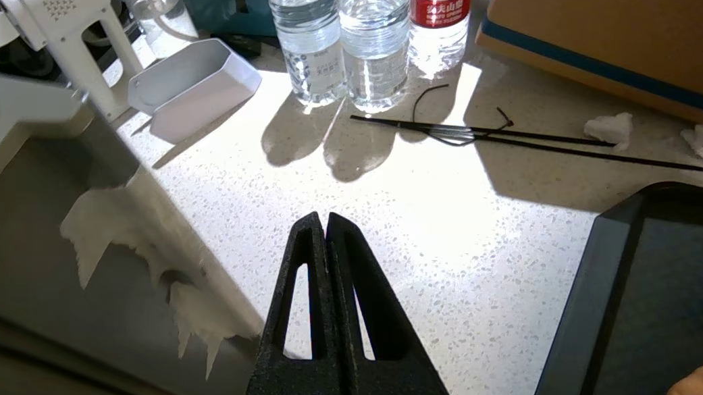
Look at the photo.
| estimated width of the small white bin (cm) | 13.4 |
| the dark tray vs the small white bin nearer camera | dark tray |
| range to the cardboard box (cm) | 39.0 |
